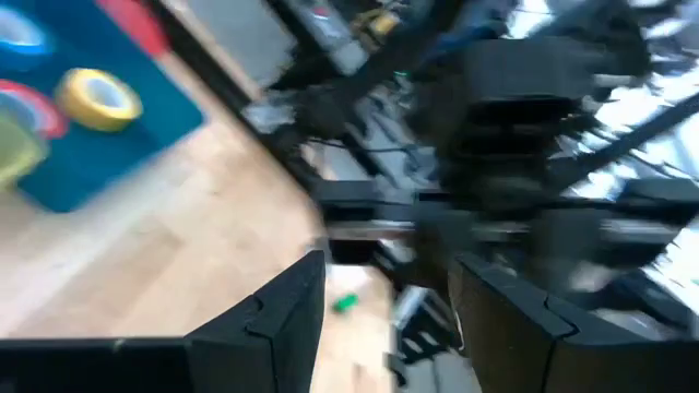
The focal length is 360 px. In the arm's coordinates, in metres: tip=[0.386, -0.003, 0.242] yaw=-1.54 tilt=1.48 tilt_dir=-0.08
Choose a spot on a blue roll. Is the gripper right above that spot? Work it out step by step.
Blue roll: at (25, 47)
Going straight down, the gripper lands: below the image
Gap right in the image ≈ -0.223 m
Gap up in the image ≈ 0.250 m
Image right, in the arm's axes = (cos(yaw), sin(yaw)) = (cos(-1.54), sin(-1.54)) = (0.031, -1.000)
Image up, in the arm's axes = (-sin(yaw), cos(yaw)) = (1.000, 0.031)
Move = gap right * image right + gap up * image up = -0.223 * (0.031, -1.000) + 0.250 * (1.000, 0.031) = (0.243, 0.231) m
New position = tip + move = (0.386, -0.003) + (0.243, 0.231) = (0.629, 0.228) m
Distance to move = sqrt(0.243^2 + 0.231^2) = 0.335 m
Lined up (within 0.02 m)? 0.335 >= 0.02, so no
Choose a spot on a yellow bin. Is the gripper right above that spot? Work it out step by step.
Yellow bin: at (23, 149)
Going straight down, the gripper lands: below the image
Gap right in the image ≈ -0.136 m
Gap up in the image ≈ 0.128 m
Image right, in the arm's axes = (cos(yaw), sin(yaw)) = (cos(-1.54), sin(-1.54)) = (0.031, -1.000)
Image up, in the arm's axes = (-sin(yaw), cos(yaw)) = (1.000, 0.031)
Move = gap right * image right + gap up * image up = -0.136 * (0.031, -1.000) + 0.128 * (1.000, 0.031) = (0.124, 0.140) m
New position = tip + move = (0.386, -0.003) + (0.124, 0.140) = (0.510, 0.137) m
Distance to move = sqrt(0.124^2 + 0.140^2) = 0.187 m
Lined up (within 0.02 m)? 0.187 >= 0.02, so no
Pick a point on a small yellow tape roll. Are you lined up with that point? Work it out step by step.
Small yellow tape roll: at (98, 99)
Going straight down, the gripper lands: below the image
Gap right in the image ≈ -0.161 m
Gap up in the image ≈ 0.263 m
Image right, in the arm's axes = (cos(yaw), sin(yaw)) = (cos(-1.54), sin(-1.54)) = (0.031, -1.000)
Image up, in the arm's axes = (-sin(yaw), cos(yaw)) = (1.000, 0.031)
Move = gap right * image right + gap up * image up = -0.161 * (0.031, -1.000) + 0.263 * (1.000, 0.031) = (0.258, 0.169) m
New position = tip + move = (0.386, -0.003) + (0.258, 0.169) = (0.644, 0.166) m
Distance to move = sqrt(0.258^2 + 0.169^2) = 0.308 m
Lined up (within 0.02 m)? 0.308 >= 0.02, so no
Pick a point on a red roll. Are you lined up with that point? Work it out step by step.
Red roll: at (45, 119)
Going straight down, the gripper lands: below the image
Gap right in the image ≈ -0.163 m
Gap up in the image ≈ 0.201 m
Image right, in the arm's axes = (cos(yaw), sin(yaw)) = (cos(-1.54), sin(-1.54)) = (0.031, -1.000)
Image up, in the arm's axes = (-sin(yaw), cos(yaw)) = (1.000, 0.031)
Move = gap right * image right + gap up * image up = -0.163 * (0.031, -1.000) + 0.201 * (1.000, 0.031) = (0.196, 0.169) m
New position = tip + move = (0.386, -0.003) + (0.196, 0.169) = (0.582, 0.166) m
Distance to move = sqrt(0.196^2 + 0.169^2) = 0.259 m
Lined up (within 0.02 m)? 0.259 >= 0.02, so no
